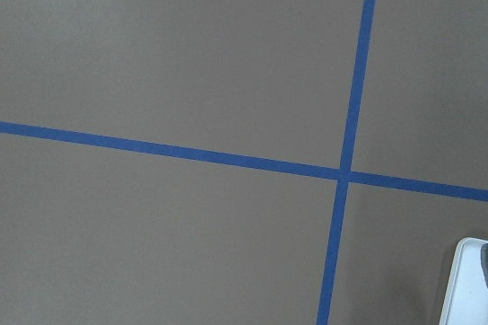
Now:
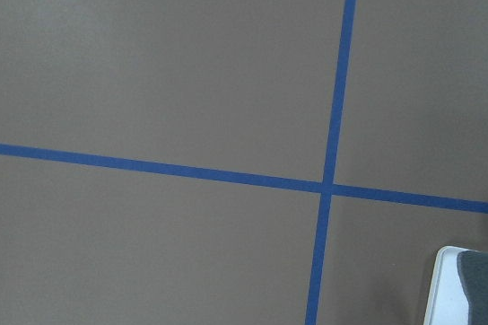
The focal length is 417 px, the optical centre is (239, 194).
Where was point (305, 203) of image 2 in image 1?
[321, 190]
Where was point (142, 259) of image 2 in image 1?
[151, 245]
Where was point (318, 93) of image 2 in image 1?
[338, 76]
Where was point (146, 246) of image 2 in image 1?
[155, 231]
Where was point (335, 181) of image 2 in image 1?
[352, 168]
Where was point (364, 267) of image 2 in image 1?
[381, 258]
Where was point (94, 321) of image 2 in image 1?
[101, 307]
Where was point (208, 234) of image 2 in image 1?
[220, 220]
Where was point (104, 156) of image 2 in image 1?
[113, 137]
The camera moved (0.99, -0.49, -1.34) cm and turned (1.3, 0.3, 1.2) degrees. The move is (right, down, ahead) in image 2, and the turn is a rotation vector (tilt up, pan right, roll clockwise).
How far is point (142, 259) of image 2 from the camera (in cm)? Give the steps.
In image 1: (151, 245)
Lens distortion: small
Without the rotation = (151, 245) rotated by (-1.3, -0.3, -1.2) degrees = (150, 257)
Shift in x = 150 - 142 = 8 px, too small to triangulate
Estimated depth: about 38.9 cm
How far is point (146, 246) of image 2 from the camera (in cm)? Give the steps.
In image 1: (155, 231)
Lens distortion: small
Without the rotation = (155, 231) rotated by (-1.3, -0.3, -1.2) degrees = (153, 242)
Shift in x = 153 - 146 = 7 px, too small to triangulate
Estimated depth: about 38.9 cm
